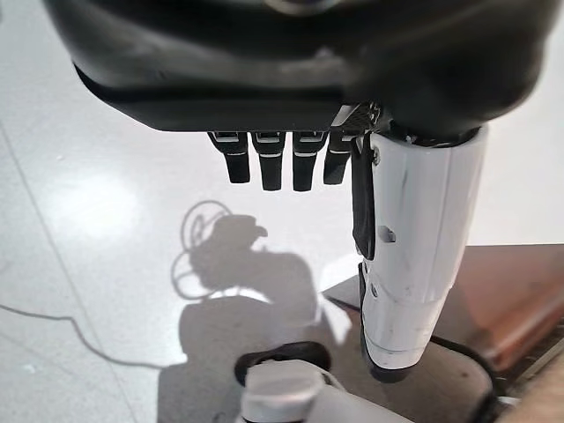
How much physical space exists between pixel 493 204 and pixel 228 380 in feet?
2.315

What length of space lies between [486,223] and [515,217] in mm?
83

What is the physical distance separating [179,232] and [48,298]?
235 mm

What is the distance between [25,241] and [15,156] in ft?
0.540

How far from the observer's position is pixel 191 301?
530 millimetres

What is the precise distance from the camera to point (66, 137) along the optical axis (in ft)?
1.827

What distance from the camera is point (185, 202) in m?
0.571

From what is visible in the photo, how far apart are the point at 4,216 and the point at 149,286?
28.1cm

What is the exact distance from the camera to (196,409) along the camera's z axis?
49.1cm

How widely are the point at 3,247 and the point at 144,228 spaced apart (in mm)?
227

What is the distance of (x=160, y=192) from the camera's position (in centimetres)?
56.6

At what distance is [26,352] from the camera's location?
0.461 m

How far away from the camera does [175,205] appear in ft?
1.857

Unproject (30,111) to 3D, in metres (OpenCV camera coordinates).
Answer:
(-0.507, -0.190, 0.554)

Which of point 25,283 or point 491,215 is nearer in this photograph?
point 25,283

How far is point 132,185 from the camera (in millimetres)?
560

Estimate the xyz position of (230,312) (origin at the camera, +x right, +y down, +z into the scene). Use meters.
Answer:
(-0.111, 0.197, 0.538)

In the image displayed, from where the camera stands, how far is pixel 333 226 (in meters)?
0.614

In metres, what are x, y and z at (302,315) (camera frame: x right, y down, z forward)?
(0.027, 0.210, 0.560)
